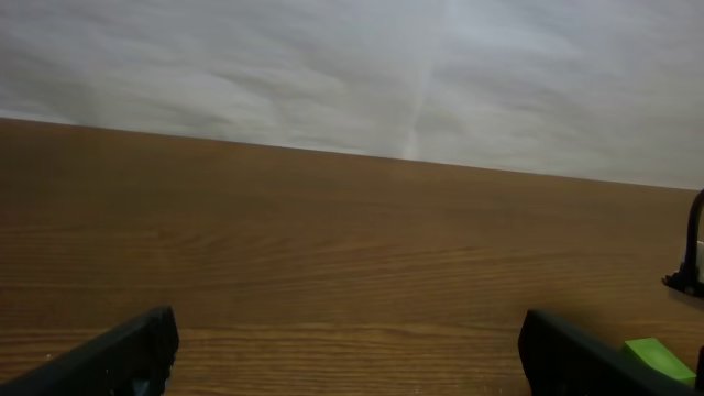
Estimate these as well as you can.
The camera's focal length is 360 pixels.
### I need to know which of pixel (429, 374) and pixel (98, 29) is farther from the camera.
pixel (98, 29)

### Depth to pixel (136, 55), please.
~516 millimeters

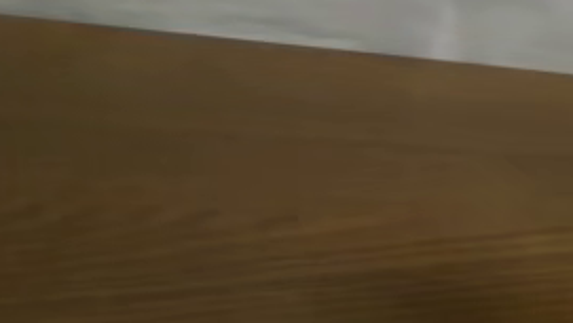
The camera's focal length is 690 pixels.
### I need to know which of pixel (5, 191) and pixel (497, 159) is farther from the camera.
pixel (497, 159)

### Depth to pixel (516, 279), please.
~403 millimeters

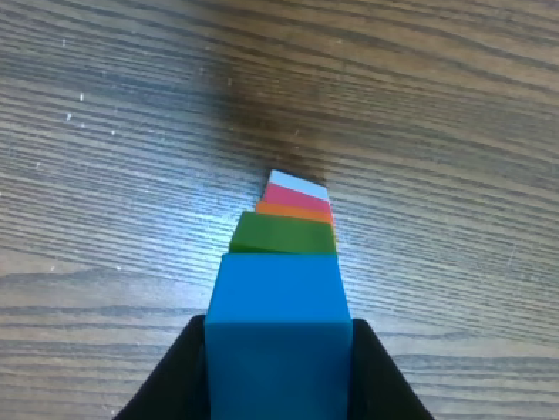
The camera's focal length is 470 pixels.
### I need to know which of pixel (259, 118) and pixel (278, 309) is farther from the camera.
pixel (259, 118)

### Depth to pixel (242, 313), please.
~87 millimeters

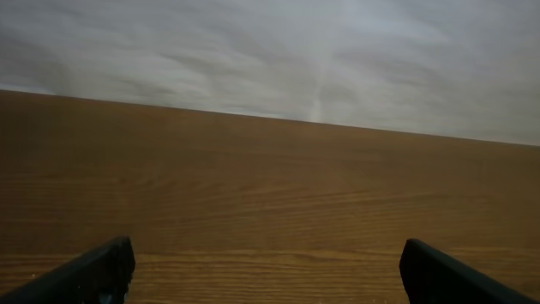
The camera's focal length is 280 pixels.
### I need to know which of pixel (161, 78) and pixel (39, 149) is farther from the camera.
pixel (161, 78)

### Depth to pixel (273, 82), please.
~613 millimeters

